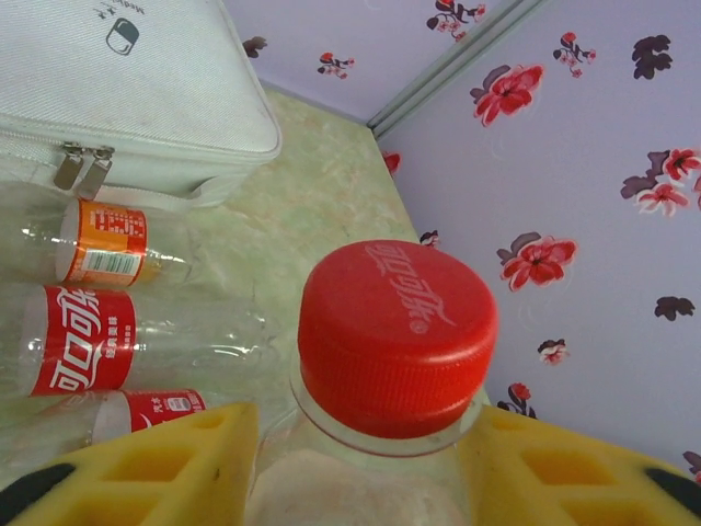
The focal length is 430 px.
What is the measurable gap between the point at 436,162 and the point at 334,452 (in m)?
0.74

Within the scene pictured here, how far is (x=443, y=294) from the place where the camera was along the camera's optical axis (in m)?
0.07

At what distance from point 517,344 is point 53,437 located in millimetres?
614

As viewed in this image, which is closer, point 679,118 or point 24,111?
point 24,111

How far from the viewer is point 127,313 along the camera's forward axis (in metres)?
0.26

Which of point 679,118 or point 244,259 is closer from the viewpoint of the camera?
point 244,259

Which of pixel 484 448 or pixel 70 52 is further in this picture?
pixel 70 52

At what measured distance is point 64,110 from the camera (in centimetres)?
25.4

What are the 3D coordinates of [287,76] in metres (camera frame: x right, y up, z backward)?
(-0.094, 0.279, -0.641)

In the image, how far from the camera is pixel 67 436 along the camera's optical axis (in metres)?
0.26

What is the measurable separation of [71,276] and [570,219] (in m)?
0.62

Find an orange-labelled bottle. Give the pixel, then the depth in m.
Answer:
(104, 244), 0.272 m

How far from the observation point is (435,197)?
2.524 feet

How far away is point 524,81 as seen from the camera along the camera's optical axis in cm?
67.1

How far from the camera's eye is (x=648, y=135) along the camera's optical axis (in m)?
0.57

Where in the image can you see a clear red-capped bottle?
(397, 334)

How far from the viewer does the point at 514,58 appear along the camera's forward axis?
680mm

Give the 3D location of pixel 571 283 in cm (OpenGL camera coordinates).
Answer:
(32.6, -3.0, -63.2)

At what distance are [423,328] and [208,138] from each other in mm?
312
